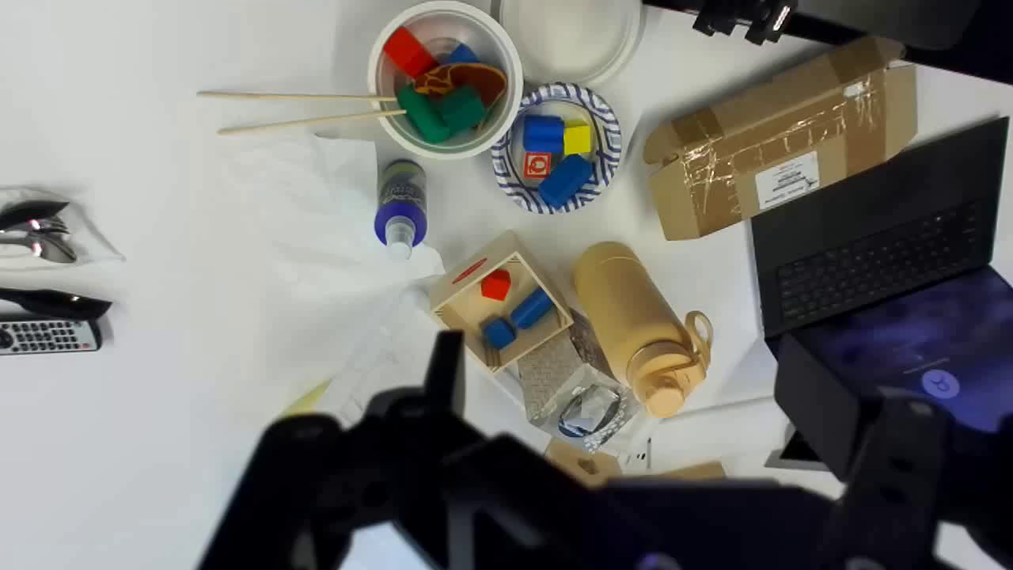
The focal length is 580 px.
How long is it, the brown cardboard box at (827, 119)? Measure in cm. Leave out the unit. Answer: 31.4
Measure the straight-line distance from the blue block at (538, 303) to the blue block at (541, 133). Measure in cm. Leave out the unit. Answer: 22.9
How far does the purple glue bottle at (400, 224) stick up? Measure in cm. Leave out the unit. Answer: 18.4
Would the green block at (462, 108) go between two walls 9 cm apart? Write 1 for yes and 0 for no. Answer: 1
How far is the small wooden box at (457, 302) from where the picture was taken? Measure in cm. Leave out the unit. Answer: 77.1
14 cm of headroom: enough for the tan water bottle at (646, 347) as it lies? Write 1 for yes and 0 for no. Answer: 0
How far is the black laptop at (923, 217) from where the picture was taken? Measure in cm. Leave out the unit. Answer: 78.9
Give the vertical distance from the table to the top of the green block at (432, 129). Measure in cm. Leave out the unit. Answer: 5.5
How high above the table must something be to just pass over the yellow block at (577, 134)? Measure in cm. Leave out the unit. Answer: 3.0
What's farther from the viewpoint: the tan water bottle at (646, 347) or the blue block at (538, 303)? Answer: blue block
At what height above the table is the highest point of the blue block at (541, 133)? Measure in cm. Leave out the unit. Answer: 3.1
